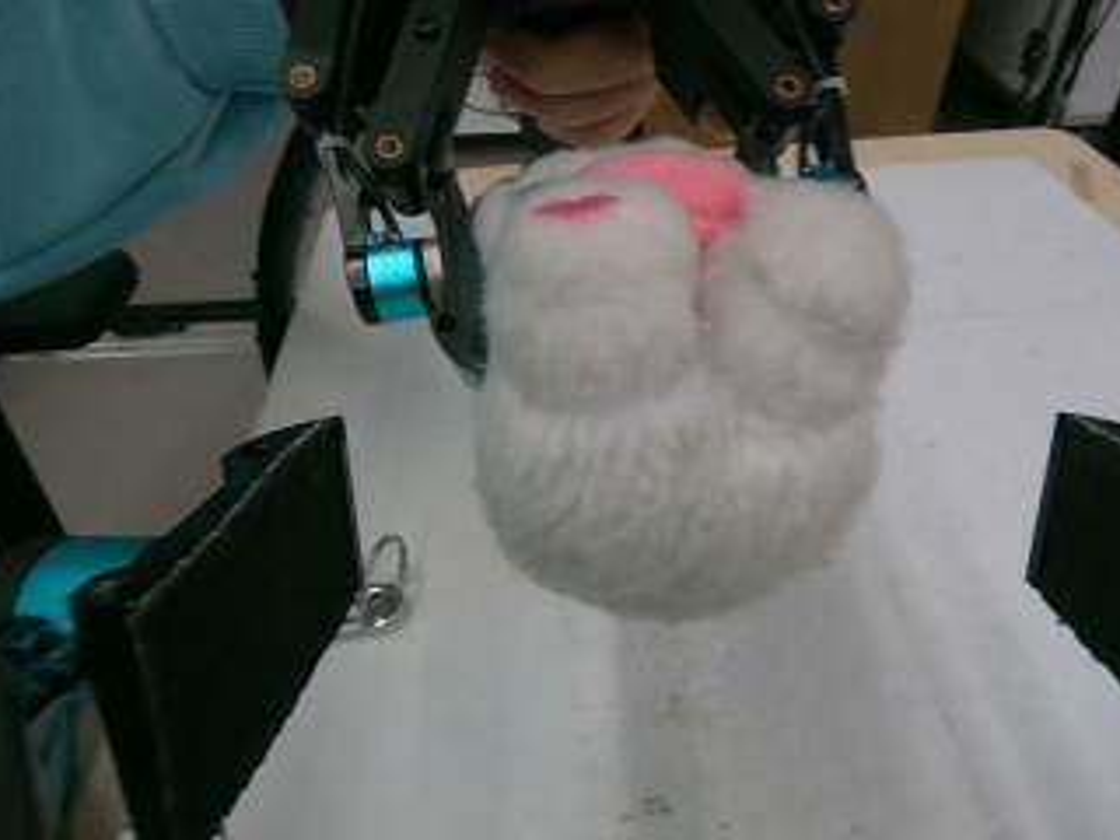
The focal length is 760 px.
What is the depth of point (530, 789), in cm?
23.6
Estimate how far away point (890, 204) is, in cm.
50.5
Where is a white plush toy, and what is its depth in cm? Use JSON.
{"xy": [698, 285], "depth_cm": 7.8}
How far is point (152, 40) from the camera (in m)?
0.271
